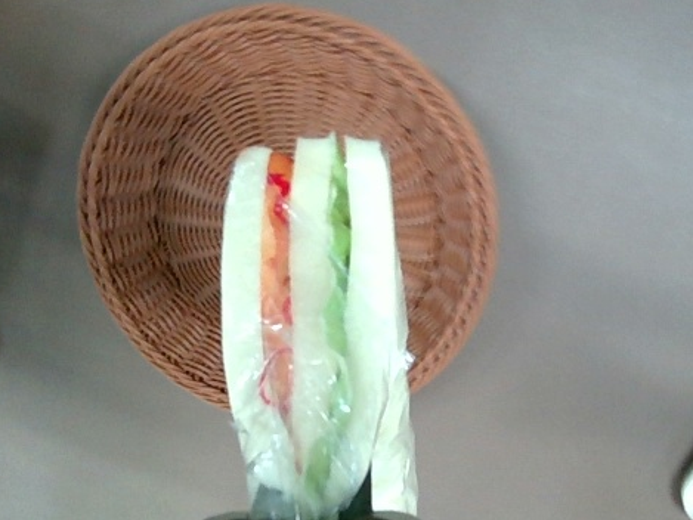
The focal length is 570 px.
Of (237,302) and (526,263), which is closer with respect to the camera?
(237,302)

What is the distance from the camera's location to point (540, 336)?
451mm

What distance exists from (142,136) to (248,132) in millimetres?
73

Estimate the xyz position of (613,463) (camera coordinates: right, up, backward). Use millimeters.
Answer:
(234, -177, -473)

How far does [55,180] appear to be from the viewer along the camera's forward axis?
0.476 meters

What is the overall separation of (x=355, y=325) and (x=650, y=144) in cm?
35.5

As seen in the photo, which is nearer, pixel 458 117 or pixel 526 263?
pixel 458 117

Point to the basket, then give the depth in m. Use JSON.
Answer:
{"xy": [152, 213], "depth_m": 0.454}

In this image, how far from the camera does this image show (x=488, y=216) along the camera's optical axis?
0.373 metres

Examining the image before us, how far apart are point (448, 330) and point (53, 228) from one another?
0.330 meters

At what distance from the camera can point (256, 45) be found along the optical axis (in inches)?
15.01

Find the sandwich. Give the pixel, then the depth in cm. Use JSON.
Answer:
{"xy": [312, 346], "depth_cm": 13.3}

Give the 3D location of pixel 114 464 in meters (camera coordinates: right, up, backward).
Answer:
(-0.218, -0.194, -0.548)

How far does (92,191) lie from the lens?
411 millimetres

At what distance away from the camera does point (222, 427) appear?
1.703 ft

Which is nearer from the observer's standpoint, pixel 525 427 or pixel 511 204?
pixel 511 204

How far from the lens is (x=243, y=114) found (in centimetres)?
42.4

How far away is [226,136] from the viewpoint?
0.430 metres

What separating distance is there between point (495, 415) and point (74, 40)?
43.9 centimetres
